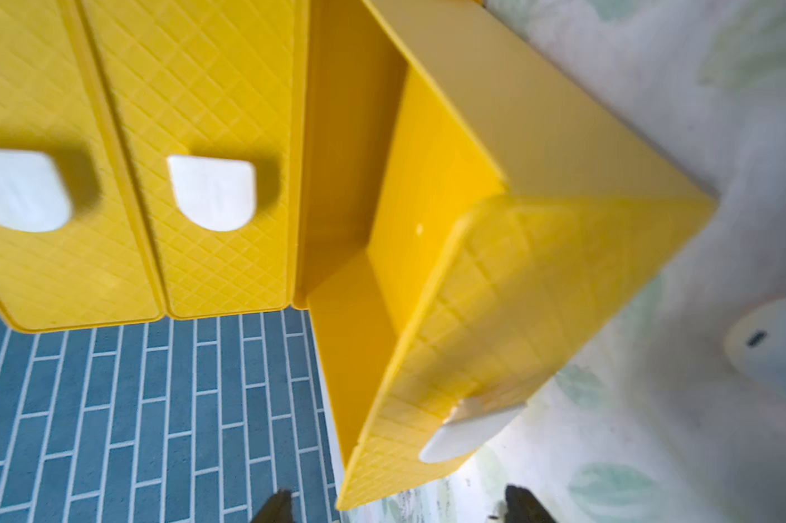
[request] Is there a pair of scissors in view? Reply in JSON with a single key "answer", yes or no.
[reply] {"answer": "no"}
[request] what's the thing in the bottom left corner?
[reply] It's a blue surface with a white-lined brick or tile pattern.
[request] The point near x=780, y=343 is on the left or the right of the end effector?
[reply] Right
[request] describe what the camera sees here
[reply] An open, empty yellow plastic drawer with a white handle sits beside two closed matching drawers, with a blue brick-patterned surface and a pale leaf-print surface around them.
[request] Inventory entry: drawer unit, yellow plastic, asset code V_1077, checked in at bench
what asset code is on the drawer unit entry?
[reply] V_1077
